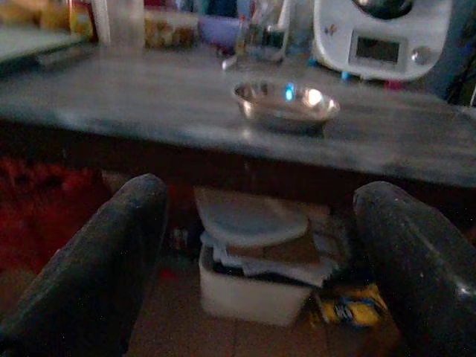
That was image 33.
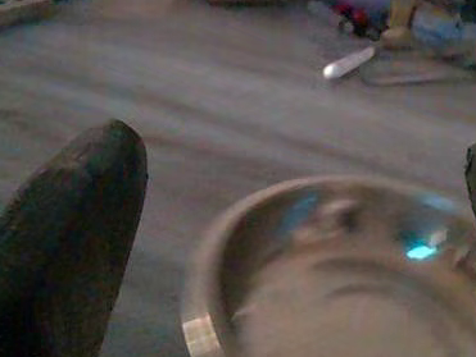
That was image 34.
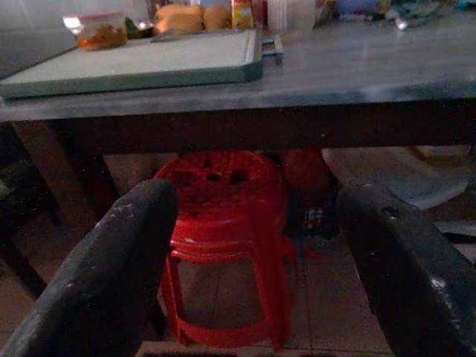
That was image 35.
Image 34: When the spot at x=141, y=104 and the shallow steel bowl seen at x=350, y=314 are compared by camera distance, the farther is the spot at x=141, y=104.
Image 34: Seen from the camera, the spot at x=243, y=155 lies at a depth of 11.5 inches.
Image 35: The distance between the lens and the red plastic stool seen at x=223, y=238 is 23.9 inches.
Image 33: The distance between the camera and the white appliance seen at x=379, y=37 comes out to 25.5 inches.
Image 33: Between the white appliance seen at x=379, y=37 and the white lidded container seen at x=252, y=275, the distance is 25.4 inches.
